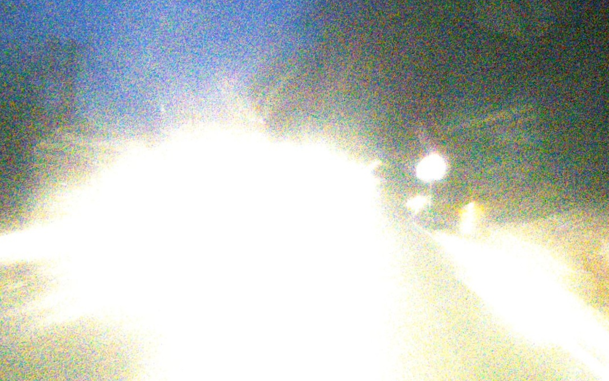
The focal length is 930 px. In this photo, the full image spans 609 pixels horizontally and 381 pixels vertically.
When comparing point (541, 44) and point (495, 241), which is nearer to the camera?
point (495, 241)

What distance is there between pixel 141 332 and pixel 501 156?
43.6m

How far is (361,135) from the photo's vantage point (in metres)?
53.1

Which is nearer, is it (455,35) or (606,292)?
(606,292)

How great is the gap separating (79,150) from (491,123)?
89.2ft

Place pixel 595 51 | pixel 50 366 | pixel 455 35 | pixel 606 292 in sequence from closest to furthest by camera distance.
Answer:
pixel 50 366
pixel 606 292
pixel 595 51
pixel 455 35

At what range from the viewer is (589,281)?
45.6ft

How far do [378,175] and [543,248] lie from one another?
106ft

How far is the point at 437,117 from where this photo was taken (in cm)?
5264

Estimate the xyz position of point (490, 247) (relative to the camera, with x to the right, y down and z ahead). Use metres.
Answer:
(4.58, 1.35, 22.47)

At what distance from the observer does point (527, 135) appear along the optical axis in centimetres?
5094

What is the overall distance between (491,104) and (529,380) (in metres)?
45.7

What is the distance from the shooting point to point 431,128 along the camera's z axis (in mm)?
52700

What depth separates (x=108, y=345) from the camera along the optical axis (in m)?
9.48

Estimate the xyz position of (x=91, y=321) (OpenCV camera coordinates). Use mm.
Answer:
(-2387, 1412, 10824)

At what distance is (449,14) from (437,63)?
16163mm

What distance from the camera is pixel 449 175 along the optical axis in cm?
5266

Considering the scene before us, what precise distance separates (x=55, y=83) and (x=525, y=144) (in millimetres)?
28591

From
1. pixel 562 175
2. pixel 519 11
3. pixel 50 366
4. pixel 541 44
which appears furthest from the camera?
pixel 562 175

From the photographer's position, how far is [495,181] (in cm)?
5232

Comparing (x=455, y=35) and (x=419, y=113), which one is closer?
(x=455, y=35)

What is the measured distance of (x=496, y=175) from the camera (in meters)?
52.5

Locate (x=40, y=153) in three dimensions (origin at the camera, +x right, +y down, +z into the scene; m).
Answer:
(-4.86, -0.66, 17.87)
